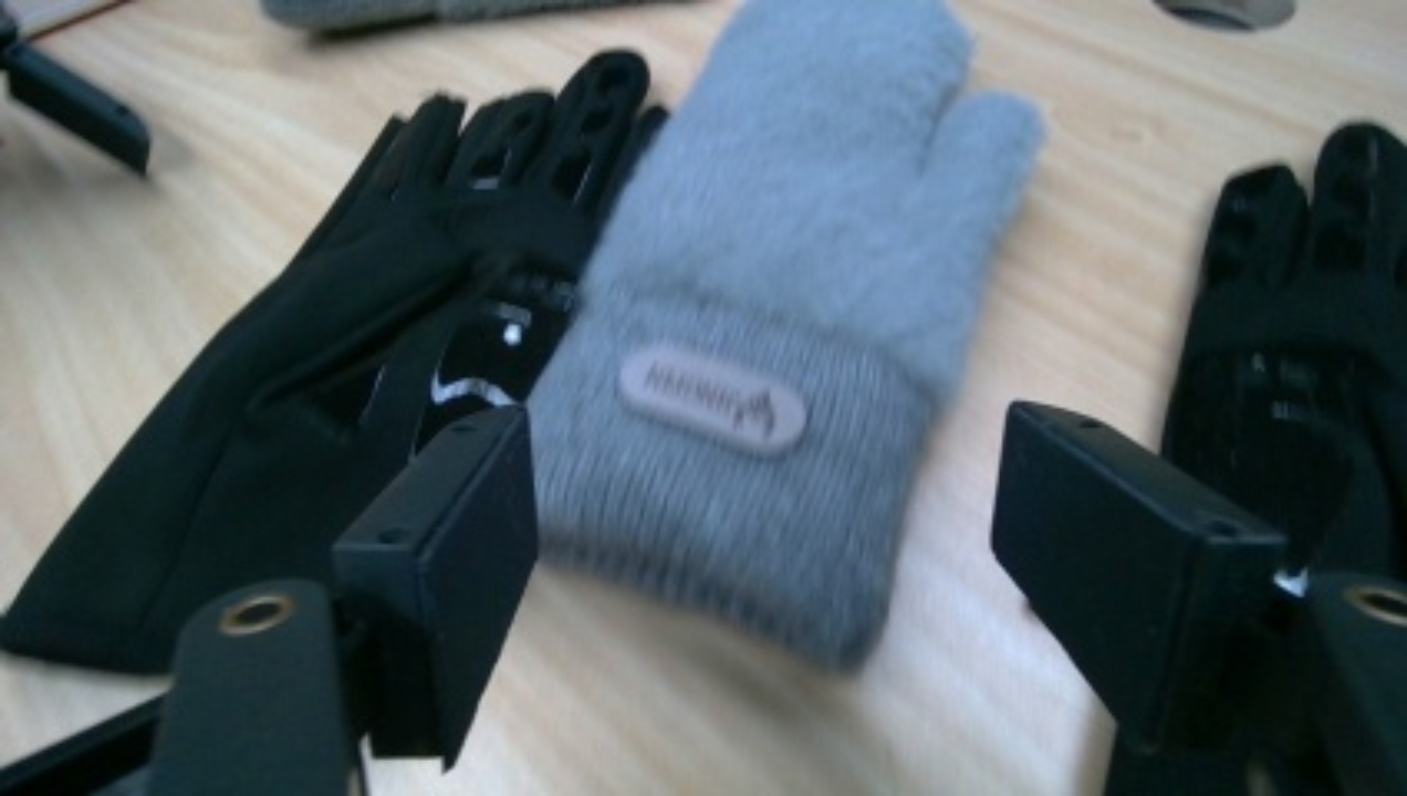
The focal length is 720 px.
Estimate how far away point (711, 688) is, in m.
0.14
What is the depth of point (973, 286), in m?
0.17
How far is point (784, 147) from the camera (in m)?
0.18
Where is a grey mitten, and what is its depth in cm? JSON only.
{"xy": [754, 373], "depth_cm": 14.7}
